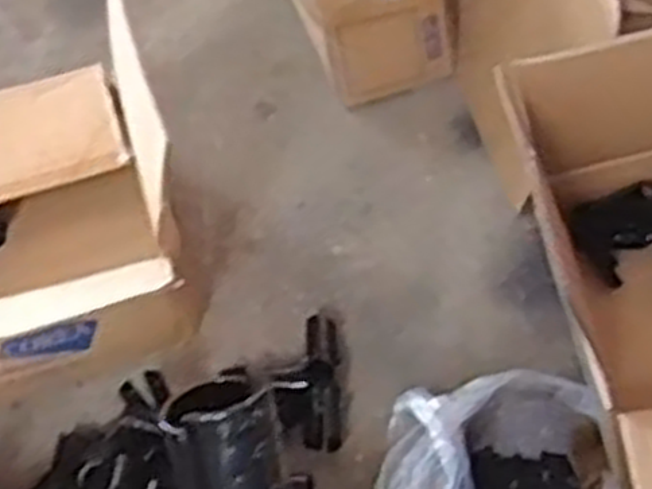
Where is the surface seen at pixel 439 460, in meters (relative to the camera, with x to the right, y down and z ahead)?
(0.089, 0.167, 0.805)

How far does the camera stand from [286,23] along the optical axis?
1.340m

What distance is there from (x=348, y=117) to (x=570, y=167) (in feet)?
1.092

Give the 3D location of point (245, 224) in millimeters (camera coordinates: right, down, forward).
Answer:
(-83, -21, 1137)

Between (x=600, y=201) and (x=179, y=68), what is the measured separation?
1.936ft

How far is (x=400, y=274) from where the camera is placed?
3.594ft

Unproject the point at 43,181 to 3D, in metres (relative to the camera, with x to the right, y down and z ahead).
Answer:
(-0.272, -0.061, 1.067)

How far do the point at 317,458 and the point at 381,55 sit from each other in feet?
1.533

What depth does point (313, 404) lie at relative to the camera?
959mm

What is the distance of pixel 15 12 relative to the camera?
4.676 feet

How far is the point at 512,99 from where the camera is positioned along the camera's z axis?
87.0 centimetres

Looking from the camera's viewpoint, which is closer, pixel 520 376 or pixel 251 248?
pixel 520 376

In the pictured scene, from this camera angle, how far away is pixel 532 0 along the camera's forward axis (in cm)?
106.7

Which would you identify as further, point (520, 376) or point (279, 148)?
point (279, 148)

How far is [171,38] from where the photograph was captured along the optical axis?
53.38 inches

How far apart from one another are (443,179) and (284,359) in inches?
10.57

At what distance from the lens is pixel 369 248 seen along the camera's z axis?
111.0 centimetres

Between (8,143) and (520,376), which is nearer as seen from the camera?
(520,376)

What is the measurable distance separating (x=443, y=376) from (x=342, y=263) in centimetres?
17.8

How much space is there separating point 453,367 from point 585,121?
10.49 inches

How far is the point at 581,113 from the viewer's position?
90.3cm
